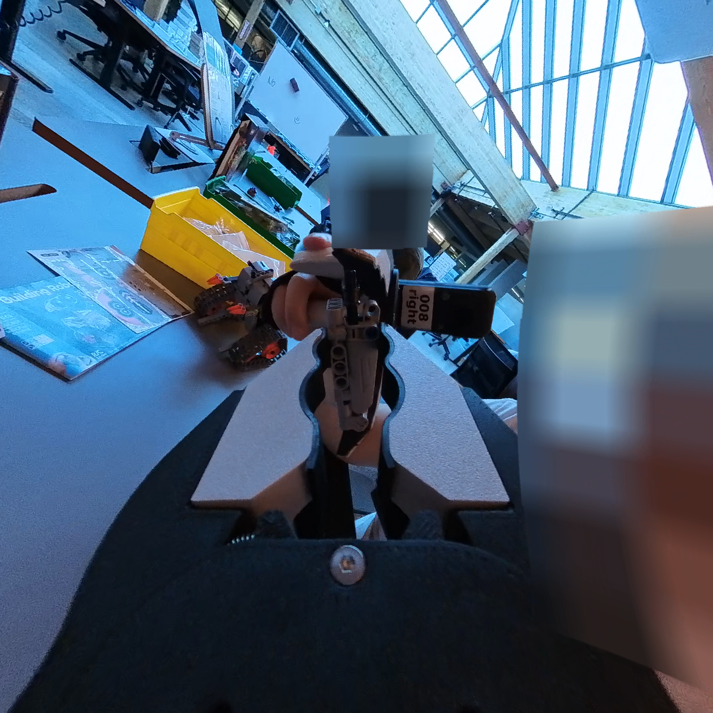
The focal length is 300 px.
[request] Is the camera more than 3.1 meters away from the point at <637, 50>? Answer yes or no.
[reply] yes
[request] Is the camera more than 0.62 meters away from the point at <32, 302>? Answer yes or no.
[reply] no
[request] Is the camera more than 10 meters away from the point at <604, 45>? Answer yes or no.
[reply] no
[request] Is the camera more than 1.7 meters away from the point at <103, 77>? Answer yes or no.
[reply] yes
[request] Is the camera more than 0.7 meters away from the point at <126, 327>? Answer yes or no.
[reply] no
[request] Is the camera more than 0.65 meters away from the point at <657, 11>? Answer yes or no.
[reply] yes
